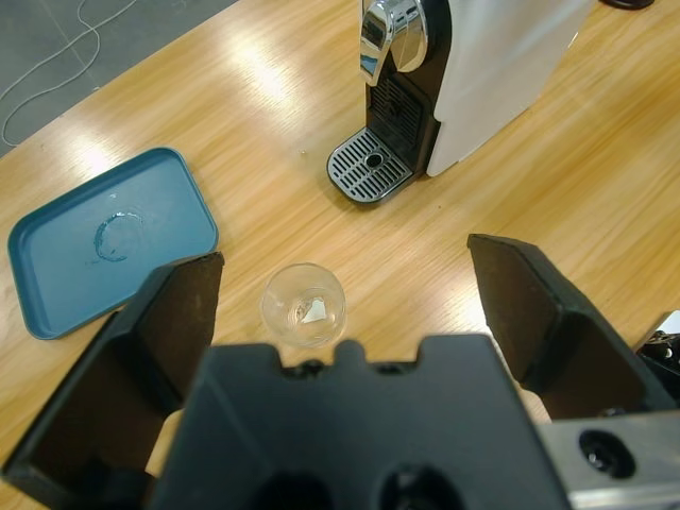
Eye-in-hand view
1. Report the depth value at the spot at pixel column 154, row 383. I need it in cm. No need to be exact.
8 centimeters
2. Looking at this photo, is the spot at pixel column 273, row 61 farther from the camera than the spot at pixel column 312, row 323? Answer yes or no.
yes
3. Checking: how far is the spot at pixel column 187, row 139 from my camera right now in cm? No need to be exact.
41 centimeters
